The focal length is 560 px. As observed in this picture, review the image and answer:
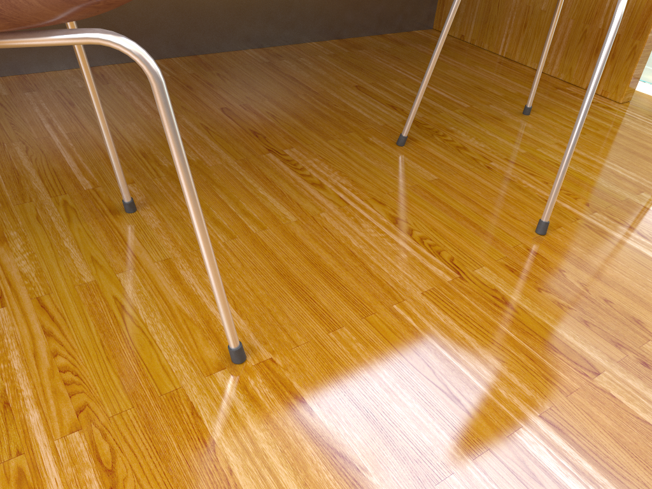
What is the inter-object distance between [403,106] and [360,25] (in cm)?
56

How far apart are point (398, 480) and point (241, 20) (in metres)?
1.33

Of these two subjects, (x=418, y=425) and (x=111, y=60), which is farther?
(x=111, y=60)

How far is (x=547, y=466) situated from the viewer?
22.8 inches

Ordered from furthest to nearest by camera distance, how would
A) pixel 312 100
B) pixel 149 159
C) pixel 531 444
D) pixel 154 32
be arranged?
1. pixel 154 32
2. pixel 312 100
3. pixel 149 159
4. pixel 531 444

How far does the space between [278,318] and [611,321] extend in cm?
45

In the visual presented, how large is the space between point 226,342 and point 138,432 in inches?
5.8

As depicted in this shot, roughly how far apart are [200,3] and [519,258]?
1.06m

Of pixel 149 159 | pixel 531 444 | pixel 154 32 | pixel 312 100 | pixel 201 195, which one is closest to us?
pixel 531 444

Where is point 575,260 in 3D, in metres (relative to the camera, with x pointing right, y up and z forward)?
(0.39, -0.02, 0.89)

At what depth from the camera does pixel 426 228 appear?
922mm

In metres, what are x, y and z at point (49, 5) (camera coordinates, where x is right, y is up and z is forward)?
(-0.20, 0.17, 0.40)

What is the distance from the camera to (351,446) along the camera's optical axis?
22.7 inches

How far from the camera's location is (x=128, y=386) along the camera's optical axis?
61cm

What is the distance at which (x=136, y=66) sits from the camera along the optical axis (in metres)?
1.41

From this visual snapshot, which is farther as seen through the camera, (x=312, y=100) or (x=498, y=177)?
(x=312, y=100)

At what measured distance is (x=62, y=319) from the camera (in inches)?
27.0

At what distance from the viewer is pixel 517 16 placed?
1.68 m

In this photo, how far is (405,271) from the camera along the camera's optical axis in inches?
32.4

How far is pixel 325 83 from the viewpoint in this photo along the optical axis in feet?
4.69

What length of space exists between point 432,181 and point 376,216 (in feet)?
0.59

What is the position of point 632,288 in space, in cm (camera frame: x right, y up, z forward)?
(46, -6, 84)
